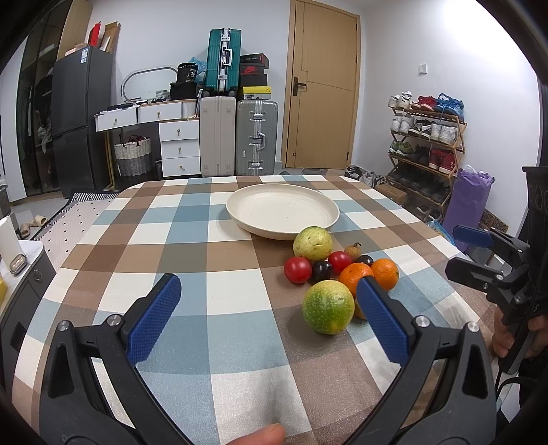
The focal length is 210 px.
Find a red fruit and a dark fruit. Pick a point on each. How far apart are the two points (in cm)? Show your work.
Red fruit: pixel (297, 269), depth ≈ 22.4 cm
Dark fruit: pixel (322, 269), depth ≈ 22.9 cm
Offset across the image ≈ 2.9 cm
Depth offset = 22.9 − 22.4 = 0.5 cm
Total distance = √(offset across the image² + depth offset²) = √(2.9² + 0.5²) = 2.9 cm
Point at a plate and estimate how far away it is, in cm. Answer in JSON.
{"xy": [269, 211], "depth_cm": 38.9}
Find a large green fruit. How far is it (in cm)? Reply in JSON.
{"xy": [328, 303], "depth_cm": 15.7}
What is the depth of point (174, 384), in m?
0.11
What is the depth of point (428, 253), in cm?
28.6
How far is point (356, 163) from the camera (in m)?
2.50
